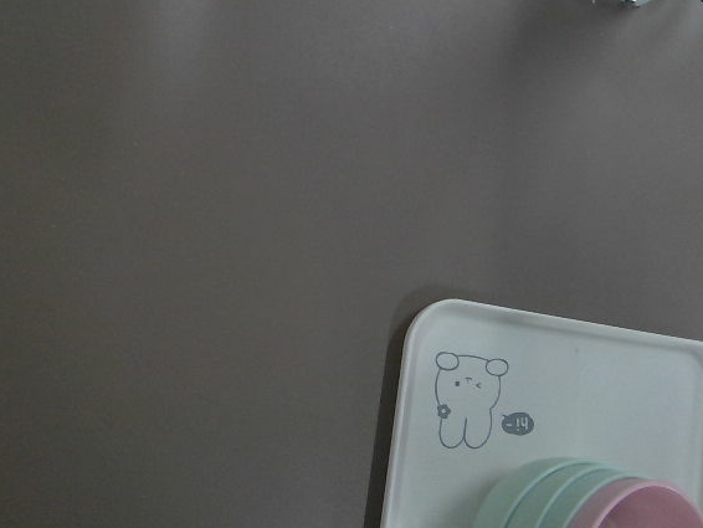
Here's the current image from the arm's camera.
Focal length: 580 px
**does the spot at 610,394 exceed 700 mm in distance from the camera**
no

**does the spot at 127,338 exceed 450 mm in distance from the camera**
no

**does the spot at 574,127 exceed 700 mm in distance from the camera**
no

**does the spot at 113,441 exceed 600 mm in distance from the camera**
no

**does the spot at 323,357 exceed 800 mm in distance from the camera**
no

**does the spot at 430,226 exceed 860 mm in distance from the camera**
no

